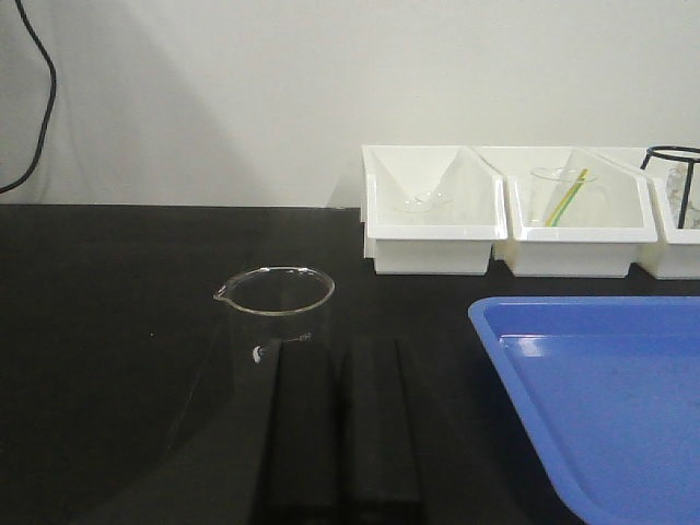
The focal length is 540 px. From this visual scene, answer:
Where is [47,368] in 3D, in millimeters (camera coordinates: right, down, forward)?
(-232, 105, 453)

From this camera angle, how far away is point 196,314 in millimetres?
537

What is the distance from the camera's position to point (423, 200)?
2.595 feet

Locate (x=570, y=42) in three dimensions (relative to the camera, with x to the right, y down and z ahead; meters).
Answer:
(0.346, -0.284, 0.772)

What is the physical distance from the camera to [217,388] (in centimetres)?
42.6

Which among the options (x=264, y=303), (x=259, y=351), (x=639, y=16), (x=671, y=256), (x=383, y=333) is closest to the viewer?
(x=259, y=351)

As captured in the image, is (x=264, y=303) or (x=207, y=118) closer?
(x=264, y=303)

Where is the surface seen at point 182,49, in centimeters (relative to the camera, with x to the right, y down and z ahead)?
(-21.4, -28.1, 79.9)

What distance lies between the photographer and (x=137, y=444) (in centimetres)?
36.8

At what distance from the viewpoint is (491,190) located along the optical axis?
0.606 m

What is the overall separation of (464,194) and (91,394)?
48.6 cm

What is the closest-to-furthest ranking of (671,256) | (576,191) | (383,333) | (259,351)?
(259,351)
(383,333)
(671,256)
(576,191)

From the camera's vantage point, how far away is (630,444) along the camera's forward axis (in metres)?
0.360

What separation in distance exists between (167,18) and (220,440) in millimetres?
816

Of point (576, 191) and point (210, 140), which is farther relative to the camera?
point (210, 140)

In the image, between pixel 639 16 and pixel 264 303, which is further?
pixel 639 16

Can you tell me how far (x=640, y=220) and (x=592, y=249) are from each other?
0.188 feet

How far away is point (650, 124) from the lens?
808 millimetres

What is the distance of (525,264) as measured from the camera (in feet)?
1.992

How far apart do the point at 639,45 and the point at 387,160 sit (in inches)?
15.50

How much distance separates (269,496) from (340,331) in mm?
433

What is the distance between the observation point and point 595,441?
0.364 metres

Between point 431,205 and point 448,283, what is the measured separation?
8.09 inches
